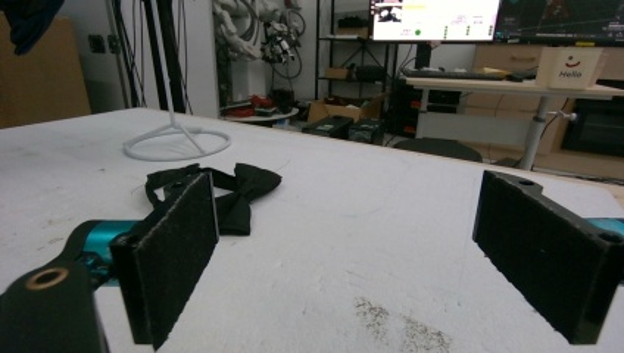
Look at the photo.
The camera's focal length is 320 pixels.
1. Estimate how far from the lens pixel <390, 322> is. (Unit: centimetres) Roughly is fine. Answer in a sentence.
The range from the camera to pixel <390, 322> is 17 centimetres.
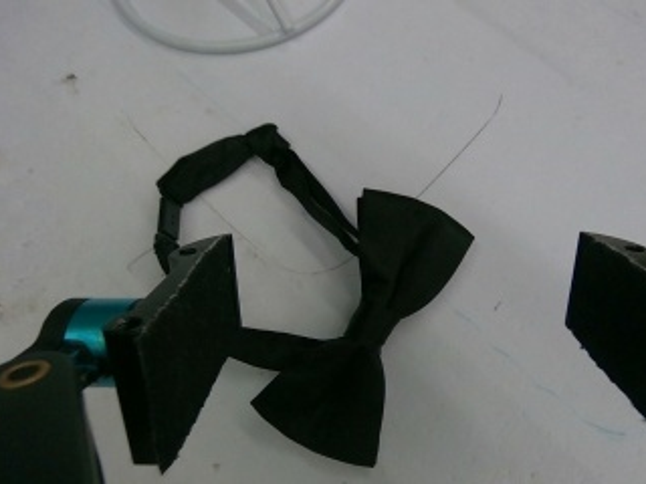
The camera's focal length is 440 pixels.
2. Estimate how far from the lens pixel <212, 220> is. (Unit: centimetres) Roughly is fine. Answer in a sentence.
The range from the camera to pixel <212, 220> is 19 centimetres.
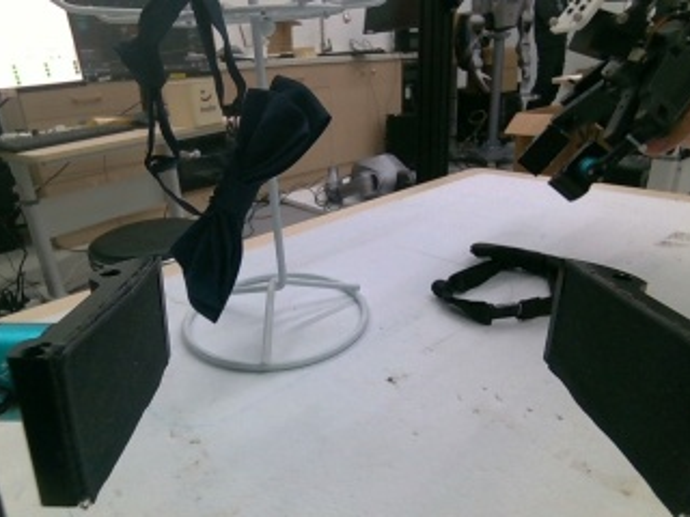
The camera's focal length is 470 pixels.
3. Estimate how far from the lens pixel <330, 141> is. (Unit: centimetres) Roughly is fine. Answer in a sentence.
The range from the camera to pixel <330, 141> is 314 centimetres.
